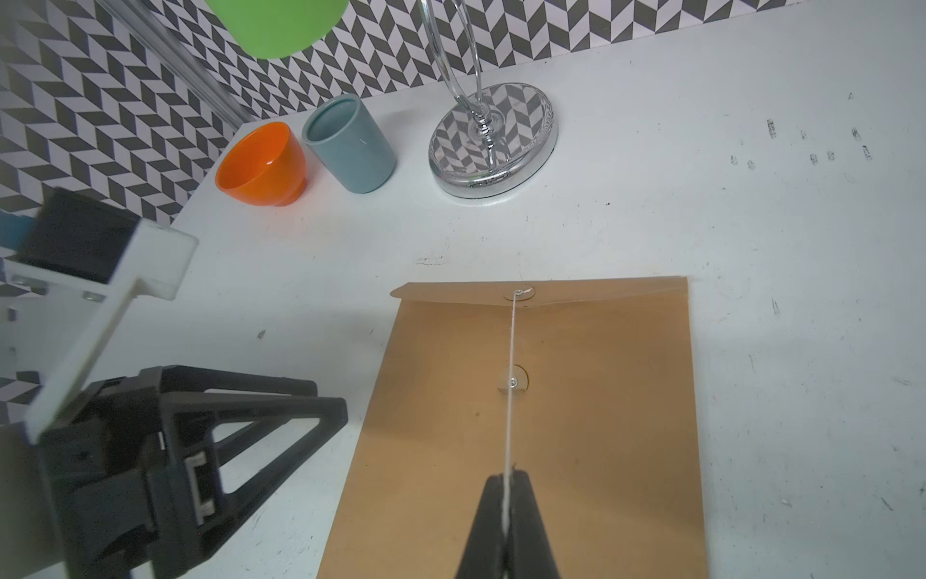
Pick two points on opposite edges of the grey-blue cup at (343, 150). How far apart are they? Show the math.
True size ~ 7.2 cm
Opposite edges: (325, 167), (376, 123)
Size in the image = sqrt((376 - 325)**2 + (167 - 123)**2) = 67 px
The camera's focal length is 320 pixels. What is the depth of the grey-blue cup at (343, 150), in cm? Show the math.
Distance = focal length * true size / size in the image = 320 * 7.2 / 67 = 34.4 cm
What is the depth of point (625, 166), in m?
0.302
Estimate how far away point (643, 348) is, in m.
0.225
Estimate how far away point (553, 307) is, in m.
0.259
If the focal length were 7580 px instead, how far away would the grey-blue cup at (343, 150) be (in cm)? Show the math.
Distance = focal length * true size / size in the image = 7580 * 7.2 / 67 = 814.6 cm
